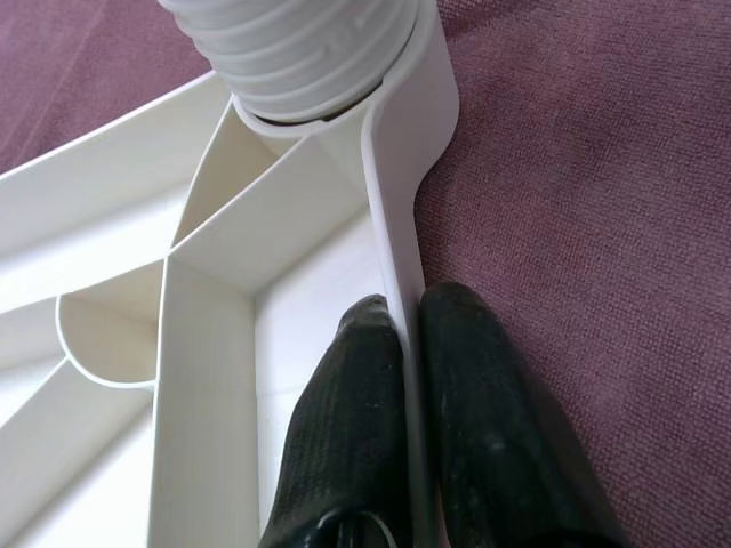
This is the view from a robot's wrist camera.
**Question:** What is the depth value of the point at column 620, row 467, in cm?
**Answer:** 9.2 cm

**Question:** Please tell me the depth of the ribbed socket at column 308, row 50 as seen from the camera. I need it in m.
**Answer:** 0.094 m

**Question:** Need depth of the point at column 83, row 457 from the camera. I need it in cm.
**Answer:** 15.4 cm

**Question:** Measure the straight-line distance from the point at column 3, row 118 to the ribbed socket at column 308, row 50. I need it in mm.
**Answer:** 284 mm

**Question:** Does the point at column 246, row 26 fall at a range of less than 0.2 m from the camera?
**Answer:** yep

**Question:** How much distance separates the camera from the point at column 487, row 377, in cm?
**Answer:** 6.2 cm

